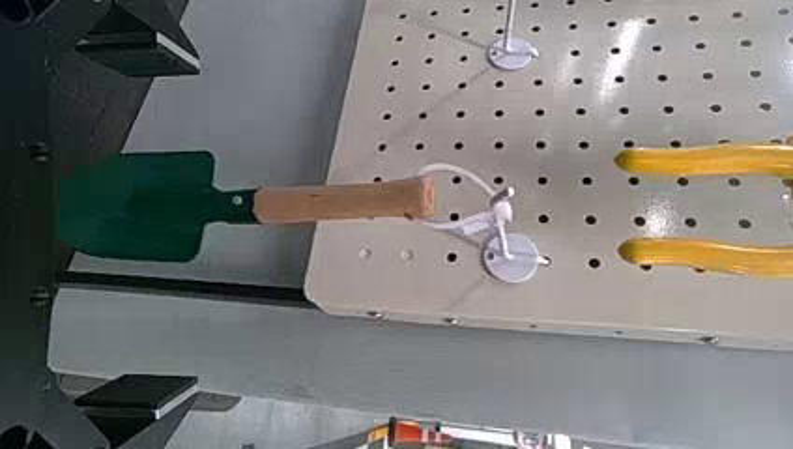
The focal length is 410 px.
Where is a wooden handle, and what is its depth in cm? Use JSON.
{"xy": [397, 199], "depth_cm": 18.4}
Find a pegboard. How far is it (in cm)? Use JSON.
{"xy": [657, 73], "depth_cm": 29.3}
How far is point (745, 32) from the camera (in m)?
0.29
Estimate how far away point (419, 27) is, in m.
0.36
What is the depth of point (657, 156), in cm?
16.7
